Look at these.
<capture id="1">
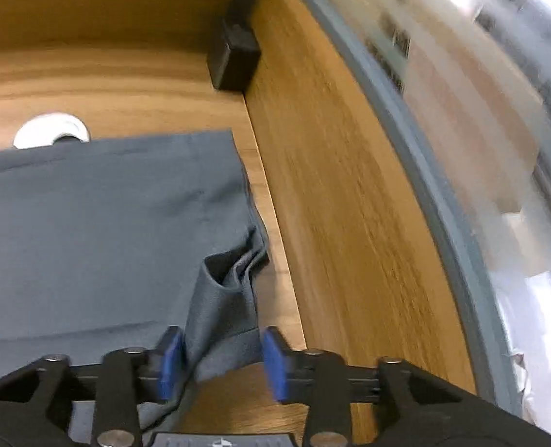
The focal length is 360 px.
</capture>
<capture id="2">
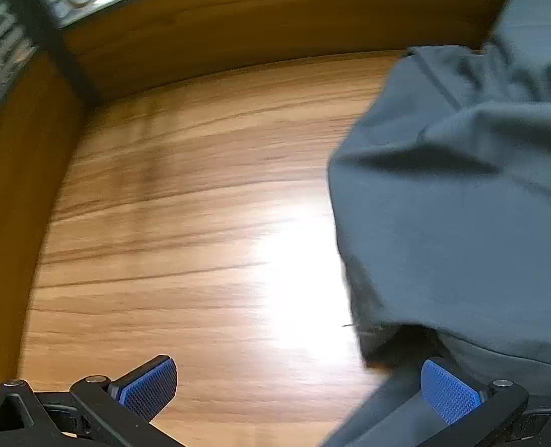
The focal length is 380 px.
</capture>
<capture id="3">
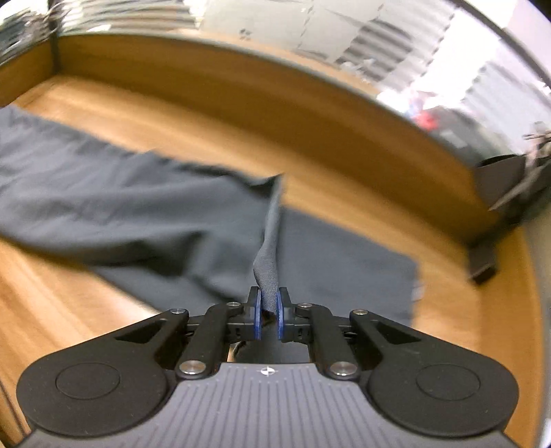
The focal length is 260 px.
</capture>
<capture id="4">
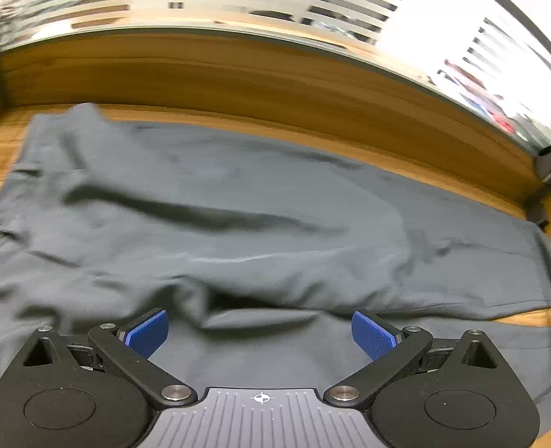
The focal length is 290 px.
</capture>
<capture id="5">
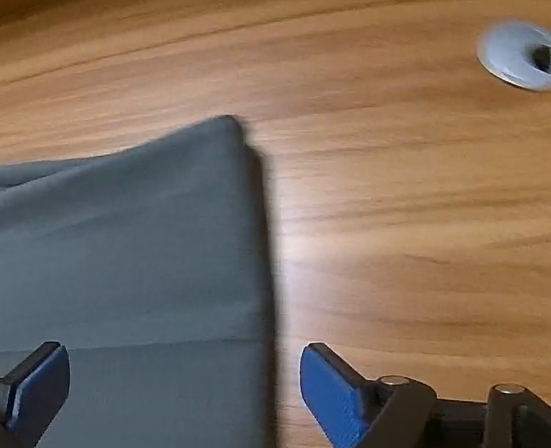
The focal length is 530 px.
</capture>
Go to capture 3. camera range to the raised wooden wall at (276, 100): 34 centimetres
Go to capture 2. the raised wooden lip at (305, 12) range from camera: 36 centimetres
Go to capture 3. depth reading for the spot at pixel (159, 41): 31 centimetres
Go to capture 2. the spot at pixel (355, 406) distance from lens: 21 centimetres
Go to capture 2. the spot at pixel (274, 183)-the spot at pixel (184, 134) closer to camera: the spot at pixel (274, 183)
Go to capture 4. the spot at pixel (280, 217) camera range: 29 centimetres
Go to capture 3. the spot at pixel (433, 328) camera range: 25 centimetres
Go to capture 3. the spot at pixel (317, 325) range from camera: 8 centimetres
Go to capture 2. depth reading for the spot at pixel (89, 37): 36 centimetres
